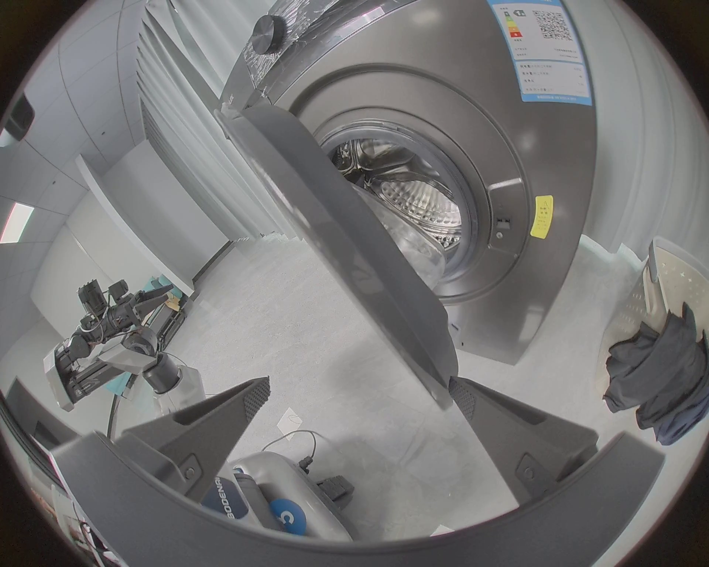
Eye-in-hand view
Find which of the spot at pixel (395, 376) and the spot at pixel (198, 289) lies farther from the camera. Tell me briefly. My answer is the spot at pixel (198, 289).
Find which of the spot at pixel (295, 352) and the spot at pixel (333, 360) lies farther from the camera. Tell me briefly. My answer is the spot at pixel (295, 352).
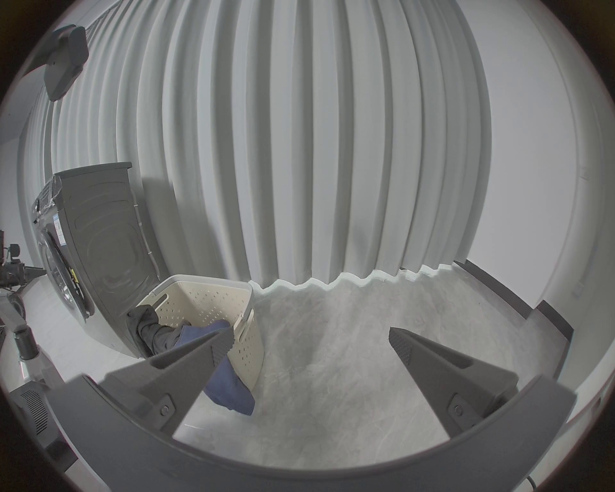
Find which of the basket @ (205, 300) and the spot at pixel (366, 290) lies farther from the camera. Tell me briefly. My answer is the spot at pixel (366, 290).
Find which of the spot at pixel (331, 251) and the spot at pixel (323, 115) lies farther from the camera. Tell me briefly. My answer is the spot at pixel (331, 251).
